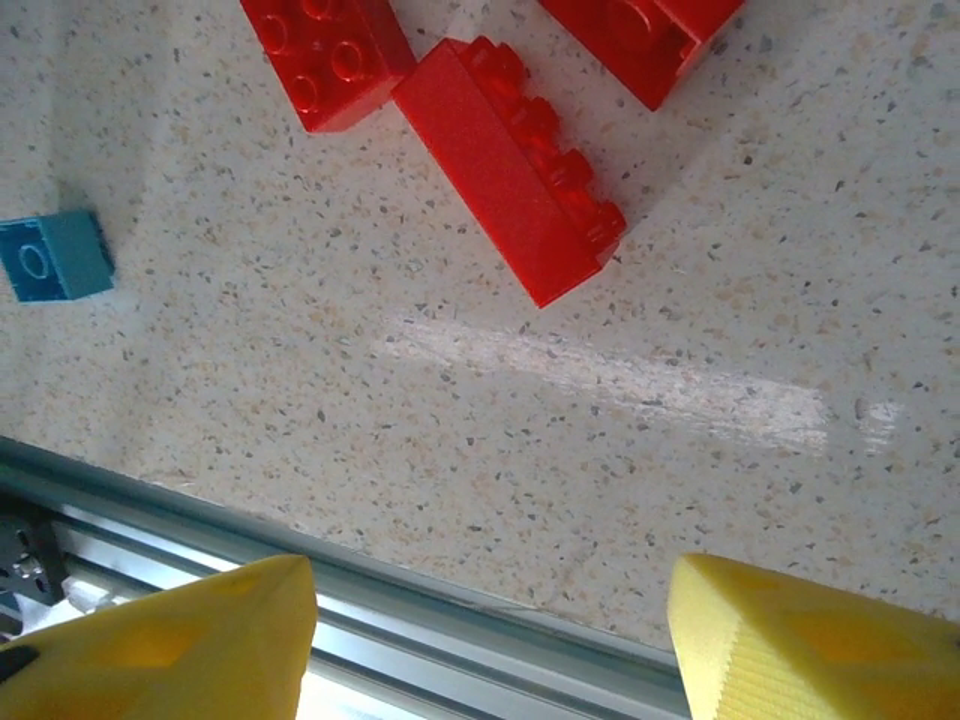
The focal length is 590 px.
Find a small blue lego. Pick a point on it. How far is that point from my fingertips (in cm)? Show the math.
Where the fingertips would meet: pixel (490, 584), depth ≈ 9.3 cm
Small blue lego: pixel (54, 255), depth ≈ 21.4 cm
Forward = object depth − fingertip depth = 21.4 − 9.3 = 12.1 cm
Right of the fingertips ≈ -15.9 cm
Down from the fingertips ≈ -7.5 cm
Distance = √(forward² + right² + down²) = √(12.1² + (-15.9)² + (-7.5)²) = 21.3 cm
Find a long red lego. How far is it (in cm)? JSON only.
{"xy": [510, 164], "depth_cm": 13.5}
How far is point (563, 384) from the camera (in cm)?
18.7
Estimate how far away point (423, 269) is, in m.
0.189
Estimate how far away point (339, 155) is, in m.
0.184
